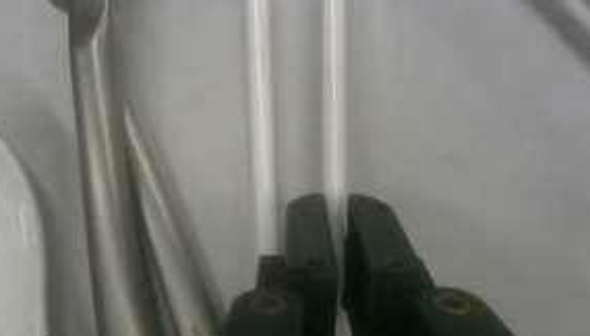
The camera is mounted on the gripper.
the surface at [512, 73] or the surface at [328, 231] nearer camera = The surface at [328, 231]
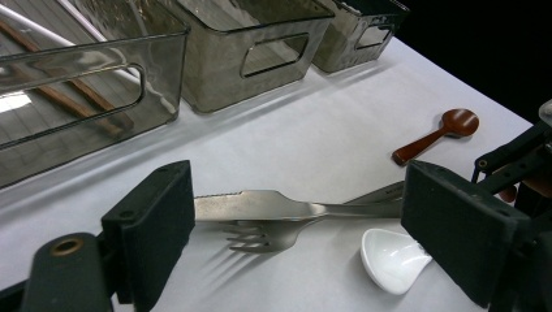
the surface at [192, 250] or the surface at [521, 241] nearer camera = The surface at [521, 241]
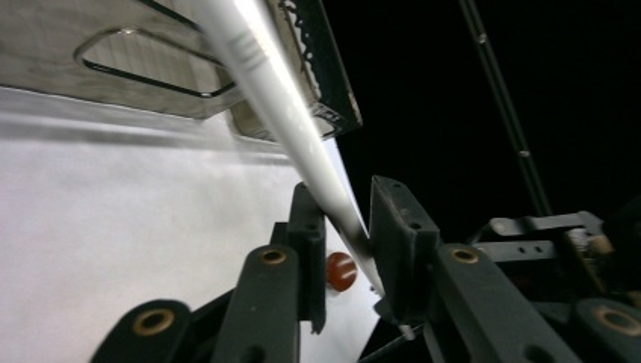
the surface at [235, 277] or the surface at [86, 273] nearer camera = The surface at [86, 273]
